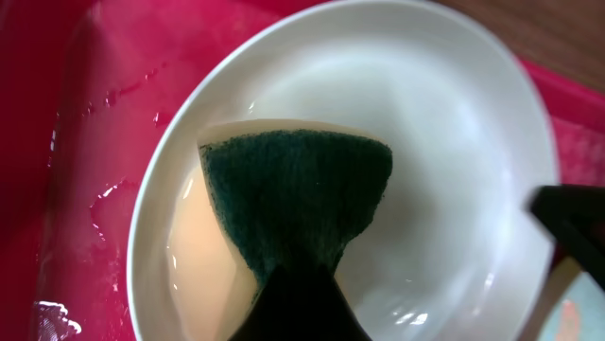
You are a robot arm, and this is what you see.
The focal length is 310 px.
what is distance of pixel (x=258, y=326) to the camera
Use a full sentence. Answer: Judging by eye, pixel (x=258, y=326) is 2.4 inches from the camera.
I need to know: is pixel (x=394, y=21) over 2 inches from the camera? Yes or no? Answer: yes
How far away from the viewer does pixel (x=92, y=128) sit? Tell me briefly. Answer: Looking through the camera, pixel (x=92, y=128) is about 4.0 inches away.
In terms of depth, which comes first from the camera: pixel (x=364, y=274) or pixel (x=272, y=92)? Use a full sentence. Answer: In this photo, of pixel (x=364, y=274) and pixel (x=272, y=92), the one closer to the camera is pixel (x=272, y=92).
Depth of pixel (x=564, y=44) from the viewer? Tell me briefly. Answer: The distance from the camera to pixel (x=564, y=44) is 7.2 inches.
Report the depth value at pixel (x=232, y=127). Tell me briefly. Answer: The distance from the camera to pixel (x=232, y=127) is 4.1 inches.
